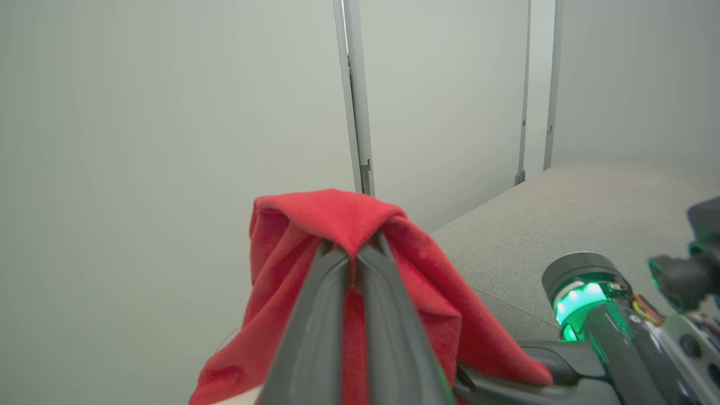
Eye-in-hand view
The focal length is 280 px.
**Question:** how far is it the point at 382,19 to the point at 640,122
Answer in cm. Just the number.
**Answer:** 105.8

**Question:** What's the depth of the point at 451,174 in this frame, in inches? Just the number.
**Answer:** 43.8

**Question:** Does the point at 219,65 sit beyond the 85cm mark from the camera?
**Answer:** no

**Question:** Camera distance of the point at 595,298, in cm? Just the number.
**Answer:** 13.9

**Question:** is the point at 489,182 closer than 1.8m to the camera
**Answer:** yes

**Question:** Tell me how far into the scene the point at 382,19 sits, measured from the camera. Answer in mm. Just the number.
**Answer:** 748

